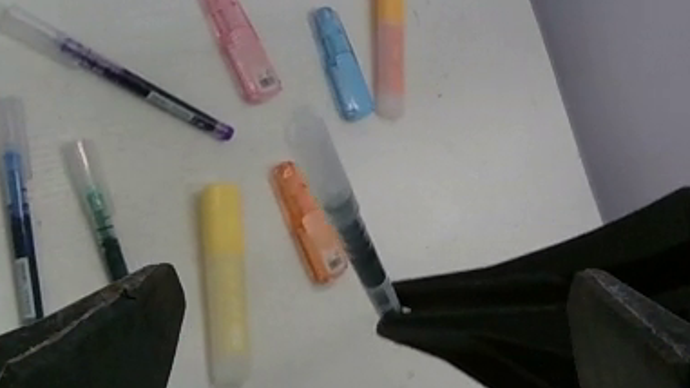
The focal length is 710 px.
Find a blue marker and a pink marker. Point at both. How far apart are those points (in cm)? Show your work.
Blue marker: pixel (343, 62), depth ≈ 52.1 cm
Pink marker: pixel (239, 37), depth ≈ 46.1 cm
Offset across the image ≈ 6.3 cm
Depth offset = 52.1 - 46.1 = 6.0 cm
Total distance = √(offset across the image² + depth offset²) = √(6.3² + 6.0²) = 8.7 cm
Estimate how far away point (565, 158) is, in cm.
73.6
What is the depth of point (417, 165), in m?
0.576
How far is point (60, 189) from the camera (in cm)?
37.6
